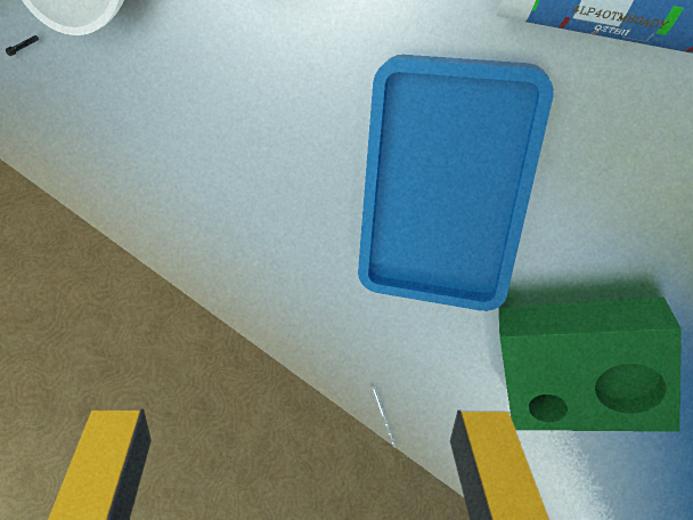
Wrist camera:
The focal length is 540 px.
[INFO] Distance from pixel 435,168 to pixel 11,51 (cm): 31.9
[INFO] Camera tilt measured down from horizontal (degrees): 59
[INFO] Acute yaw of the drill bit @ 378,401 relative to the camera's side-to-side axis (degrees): 72
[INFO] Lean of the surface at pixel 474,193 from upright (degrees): 90
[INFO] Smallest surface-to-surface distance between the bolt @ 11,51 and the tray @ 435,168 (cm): 24.8
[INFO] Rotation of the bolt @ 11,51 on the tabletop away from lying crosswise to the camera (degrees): 20
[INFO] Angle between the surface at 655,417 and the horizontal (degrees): 0
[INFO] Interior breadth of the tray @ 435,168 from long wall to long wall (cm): 8.7
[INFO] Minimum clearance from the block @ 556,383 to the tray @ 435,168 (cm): 1.1
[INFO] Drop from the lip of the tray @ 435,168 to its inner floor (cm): 1.2
